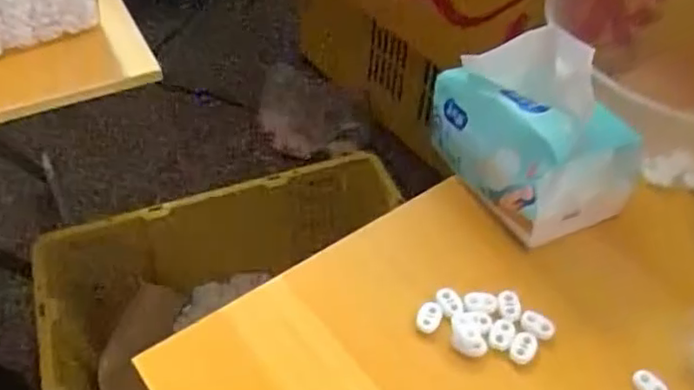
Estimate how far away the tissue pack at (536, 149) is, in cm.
48.1
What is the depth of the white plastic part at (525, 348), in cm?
41.5
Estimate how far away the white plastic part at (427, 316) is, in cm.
42.6
